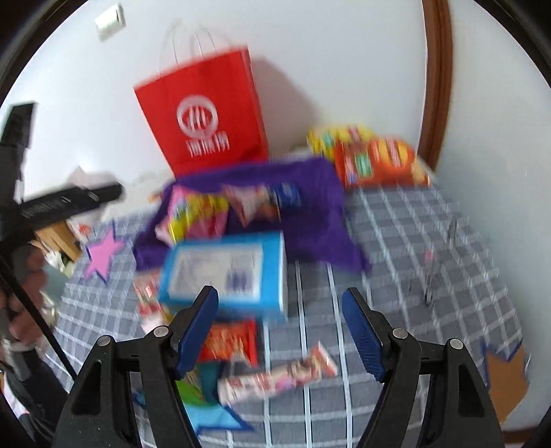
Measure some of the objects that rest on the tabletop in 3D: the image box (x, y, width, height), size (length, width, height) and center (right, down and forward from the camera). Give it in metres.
1. pink snack stick package: [218, 342, 120, 63]; [0.125, 0.039, 0.029]; [0.000, 0.156, 0.174] m

